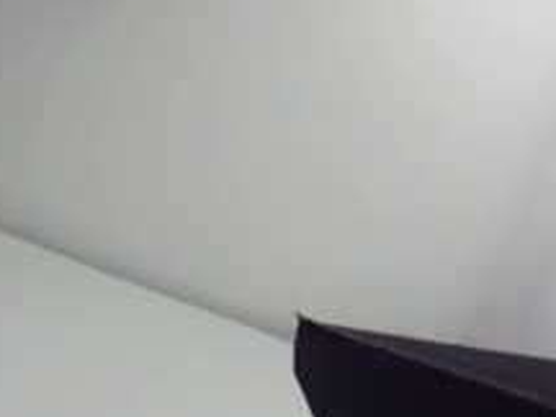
**So how far away from us is the spot at x=328, y=158 in this picture?**
797mm

**So how far away from us is the spot at x=400, y=168 in this picture?**
815mm

**So how far away from us is the spot at x=235, y=27 in this picture?**
746mm

**So how far away from us is the spot at x=549, y=225 in this picture?**
872mm

